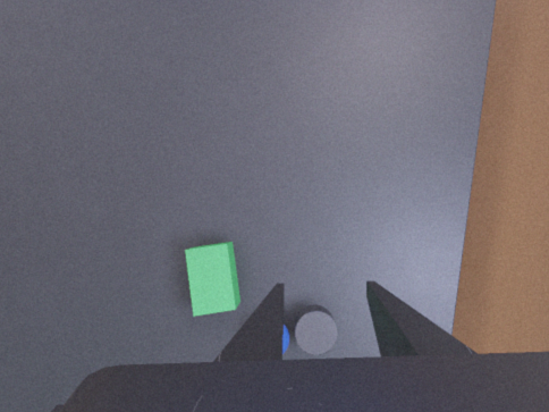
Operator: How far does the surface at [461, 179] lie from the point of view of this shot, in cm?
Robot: 39.4 cm
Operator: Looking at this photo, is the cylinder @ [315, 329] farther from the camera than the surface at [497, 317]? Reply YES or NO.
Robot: NO
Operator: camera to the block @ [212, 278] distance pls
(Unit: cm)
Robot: 37.0 cm
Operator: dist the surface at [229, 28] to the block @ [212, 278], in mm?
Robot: 280 mm
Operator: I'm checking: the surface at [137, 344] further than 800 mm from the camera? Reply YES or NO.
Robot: NO
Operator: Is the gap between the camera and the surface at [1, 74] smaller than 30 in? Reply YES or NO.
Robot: YES
